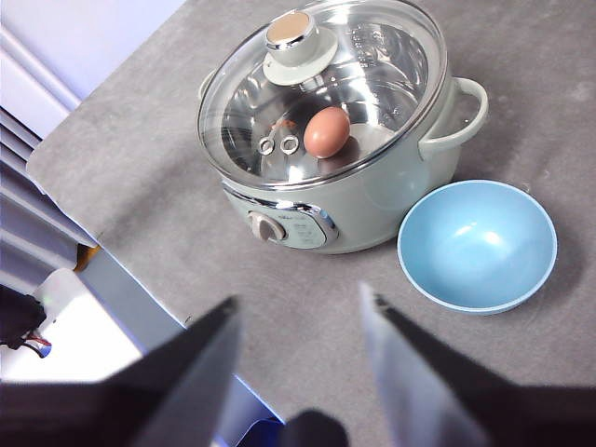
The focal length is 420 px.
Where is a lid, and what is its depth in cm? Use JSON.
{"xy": [369, 58], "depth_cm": 43.7}
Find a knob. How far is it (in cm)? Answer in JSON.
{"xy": [265, 228], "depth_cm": 38.0}
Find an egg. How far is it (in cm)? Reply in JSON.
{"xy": [328, 128], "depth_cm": 42.2}
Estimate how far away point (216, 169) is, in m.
0.38
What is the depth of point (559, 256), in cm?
36.6
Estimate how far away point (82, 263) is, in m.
1.71
